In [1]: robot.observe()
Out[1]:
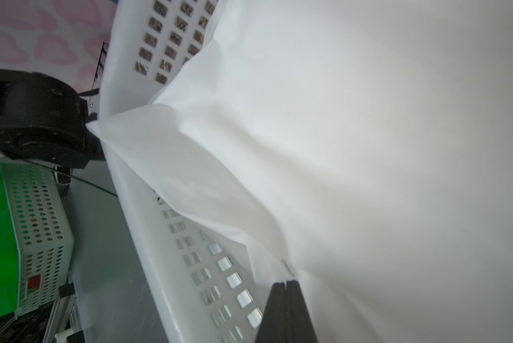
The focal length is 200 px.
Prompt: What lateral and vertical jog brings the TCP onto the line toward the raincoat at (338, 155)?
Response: 3.3 centimeters to the right, 4.7 centimeters up

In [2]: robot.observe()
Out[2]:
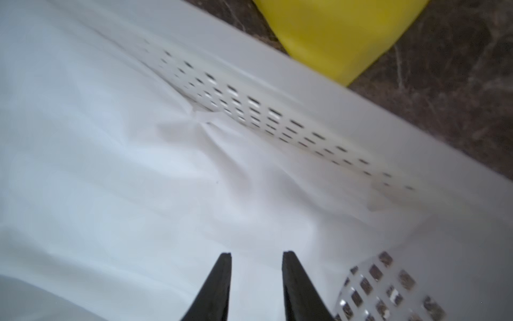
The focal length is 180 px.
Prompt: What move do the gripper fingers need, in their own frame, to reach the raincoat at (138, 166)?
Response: 9.8 centimeters to the left, 1.6 centimeters up, 7.0 centimeters forward

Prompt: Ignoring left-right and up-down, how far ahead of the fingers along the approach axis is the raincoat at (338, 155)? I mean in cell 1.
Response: 4.9 centimeters

